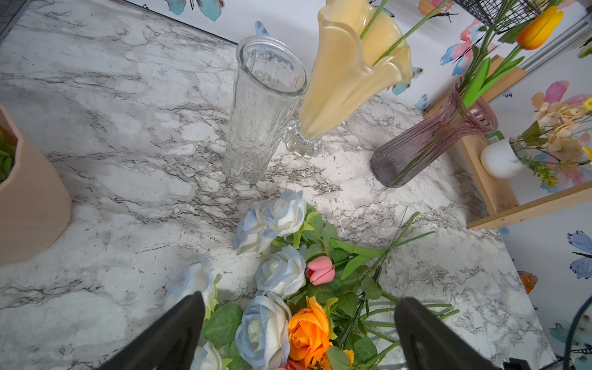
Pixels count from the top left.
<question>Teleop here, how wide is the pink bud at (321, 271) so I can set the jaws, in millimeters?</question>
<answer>Roughly 37 mm.</answer>
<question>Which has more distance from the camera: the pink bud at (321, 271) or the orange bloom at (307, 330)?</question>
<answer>The pink bud.</answer>
